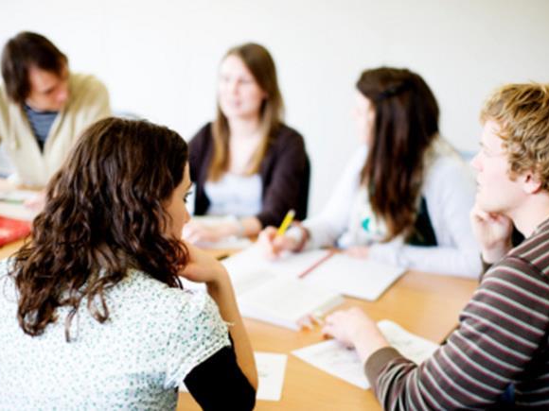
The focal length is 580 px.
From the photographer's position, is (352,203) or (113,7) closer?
(352,203)

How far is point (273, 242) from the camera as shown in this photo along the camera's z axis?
1789 millimetres

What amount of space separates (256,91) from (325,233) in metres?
0.64

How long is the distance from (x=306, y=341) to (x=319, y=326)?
8 centimetres

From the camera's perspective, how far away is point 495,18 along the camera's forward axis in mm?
2924

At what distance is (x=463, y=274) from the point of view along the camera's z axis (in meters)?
1.75

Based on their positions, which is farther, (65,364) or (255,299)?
(255,299)

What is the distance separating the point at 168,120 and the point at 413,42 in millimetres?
1730

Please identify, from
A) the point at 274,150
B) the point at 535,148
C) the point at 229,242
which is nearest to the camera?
the point at 535,148

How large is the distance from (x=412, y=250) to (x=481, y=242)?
1.38 feet

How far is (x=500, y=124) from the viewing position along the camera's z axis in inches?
42.3

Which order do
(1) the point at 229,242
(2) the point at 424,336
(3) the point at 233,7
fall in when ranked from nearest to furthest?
(2) the point at 424,336 → (1) the point at 229,242 → (3) the point at 233,7

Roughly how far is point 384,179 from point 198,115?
2.22 metres

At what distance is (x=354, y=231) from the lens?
2.09 m

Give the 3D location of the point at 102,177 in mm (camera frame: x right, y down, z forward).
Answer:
(-253, -42, 863)

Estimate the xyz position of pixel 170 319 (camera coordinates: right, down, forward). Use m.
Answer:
(-0.15, 0.16, 0.83)

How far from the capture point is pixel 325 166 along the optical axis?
360 centimetres

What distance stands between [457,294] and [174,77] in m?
2.80

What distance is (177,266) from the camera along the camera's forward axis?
99 centimetres

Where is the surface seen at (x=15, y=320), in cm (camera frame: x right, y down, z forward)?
(-39, 17, 88)

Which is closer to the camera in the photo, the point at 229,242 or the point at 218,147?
the point at 229,242

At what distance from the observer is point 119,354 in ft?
2.69

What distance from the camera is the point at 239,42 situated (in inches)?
143
